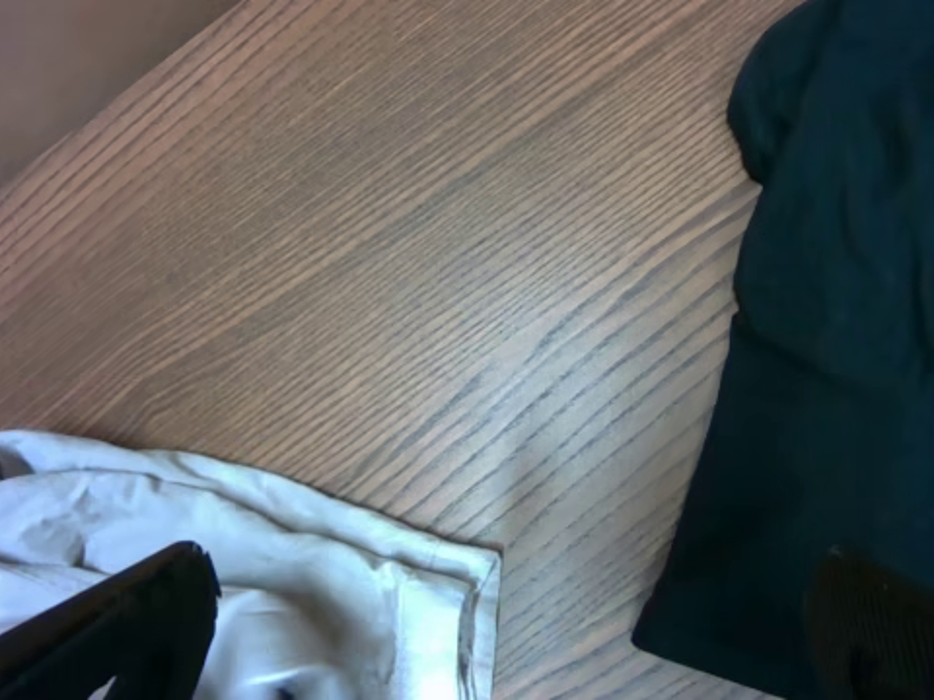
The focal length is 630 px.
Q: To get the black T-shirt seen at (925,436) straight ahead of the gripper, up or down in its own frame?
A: Shift down.
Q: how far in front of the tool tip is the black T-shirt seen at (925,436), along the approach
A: Approximately 15.1 cm.
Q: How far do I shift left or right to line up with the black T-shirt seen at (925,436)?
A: From here, 17.1 cm right.
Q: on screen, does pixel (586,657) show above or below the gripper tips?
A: Pixel (586,657) appears below the gripper tips in the image.
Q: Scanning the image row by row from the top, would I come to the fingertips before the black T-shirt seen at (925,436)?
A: No.
